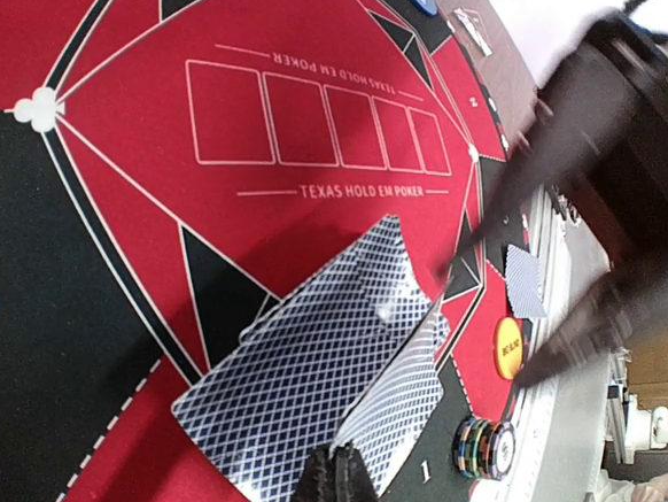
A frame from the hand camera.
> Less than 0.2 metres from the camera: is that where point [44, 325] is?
yep
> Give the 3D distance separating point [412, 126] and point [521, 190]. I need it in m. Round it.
0.16 metres
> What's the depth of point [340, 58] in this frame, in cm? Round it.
Close to 20 centimetres.
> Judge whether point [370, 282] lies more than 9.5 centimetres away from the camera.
yep
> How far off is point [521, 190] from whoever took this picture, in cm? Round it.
9 centimetres or so.
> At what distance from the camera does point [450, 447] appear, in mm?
It's about 206 millimetres away.
